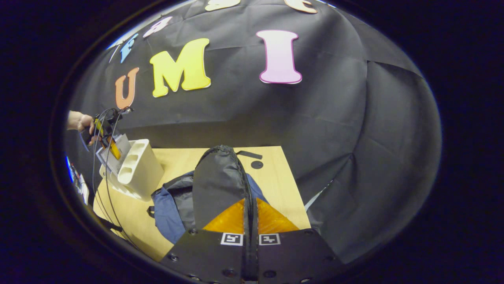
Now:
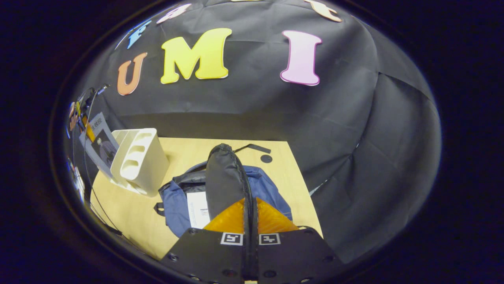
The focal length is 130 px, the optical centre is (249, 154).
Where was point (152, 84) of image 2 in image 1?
[146, 98]
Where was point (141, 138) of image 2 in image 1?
[136, 148]
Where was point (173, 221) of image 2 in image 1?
[161, 222]
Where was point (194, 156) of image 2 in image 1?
[187, 165]
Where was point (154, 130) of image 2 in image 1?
[147, 140]
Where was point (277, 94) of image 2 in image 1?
[261, 97]
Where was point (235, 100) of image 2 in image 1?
[221, 107]
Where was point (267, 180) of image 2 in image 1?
[252, 186]
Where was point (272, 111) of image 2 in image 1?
[258, 115]
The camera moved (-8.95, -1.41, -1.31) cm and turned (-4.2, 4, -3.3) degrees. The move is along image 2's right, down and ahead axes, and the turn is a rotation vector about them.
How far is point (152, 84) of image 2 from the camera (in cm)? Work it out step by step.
Same point in image 1: (146, 98)
Lens distortion: too large to triangulate
Estimated depth ~ 44.8 cm
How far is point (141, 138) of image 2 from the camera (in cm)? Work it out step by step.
Same point in image 1: (136, 148)
Lens distortion: too large to triangulate
Estimated depth ~ 39.4 cm
